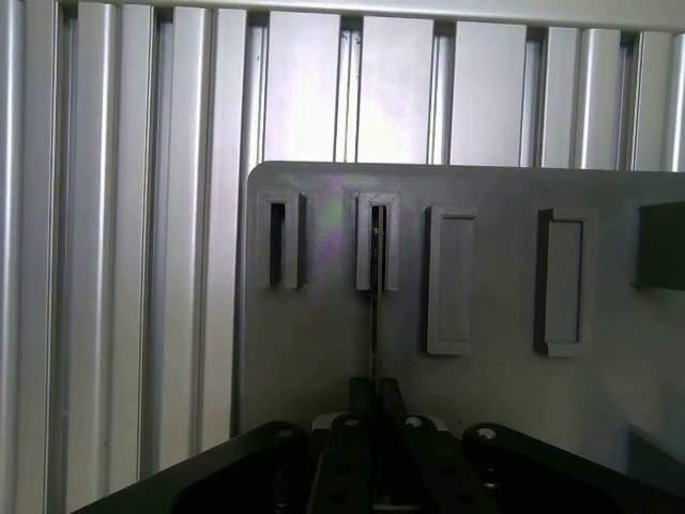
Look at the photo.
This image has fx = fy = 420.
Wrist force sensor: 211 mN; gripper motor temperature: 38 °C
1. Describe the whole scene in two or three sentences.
A flat grey board with several raised, upright frames lies on a silvery metal surface with long parallel grooves. Black gripper fingers reach in from the bottom edge, with a thin, narrow piece extending from them towards one of the frames. The lower part of the view is darker than the bright metal at the top and left.
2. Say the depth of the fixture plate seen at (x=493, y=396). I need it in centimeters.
17.3 cm
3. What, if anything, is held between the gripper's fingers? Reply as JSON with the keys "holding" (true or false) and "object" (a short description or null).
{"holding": true, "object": "thin, narrow strip or rod"}
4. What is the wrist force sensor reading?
211 mN
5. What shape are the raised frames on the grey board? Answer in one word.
Rectangular
